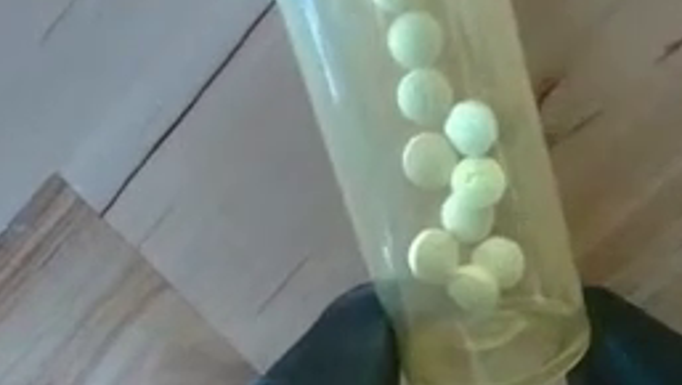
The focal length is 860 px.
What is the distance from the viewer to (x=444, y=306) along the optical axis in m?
0.088

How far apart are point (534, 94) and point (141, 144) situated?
2.02 inches

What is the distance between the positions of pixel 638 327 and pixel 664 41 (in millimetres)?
32

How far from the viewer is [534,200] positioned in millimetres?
89

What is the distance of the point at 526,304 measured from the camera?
0.088 m

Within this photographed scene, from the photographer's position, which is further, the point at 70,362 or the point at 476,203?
the point at 70,362

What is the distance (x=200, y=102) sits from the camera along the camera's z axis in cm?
11.1

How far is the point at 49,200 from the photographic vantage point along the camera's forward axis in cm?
12.2

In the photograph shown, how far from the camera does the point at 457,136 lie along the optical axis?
0.085m

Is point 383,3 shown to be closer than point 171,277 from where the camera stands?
Yes

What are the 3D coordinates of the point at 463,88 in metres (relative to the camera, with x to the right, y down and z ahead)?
(0.012, -0.010, 0.085)

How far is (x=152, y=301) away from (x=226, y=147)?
0.026 metres

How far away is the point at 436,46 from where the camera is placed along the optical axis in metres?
0.084

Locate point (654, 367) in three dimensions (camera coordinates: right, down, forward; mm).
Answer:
(30, 17, 79)

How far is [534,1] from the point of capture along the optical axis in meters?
0.097

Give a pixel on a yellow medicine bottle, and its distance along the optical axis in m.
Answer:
[415,94], 0.085 m
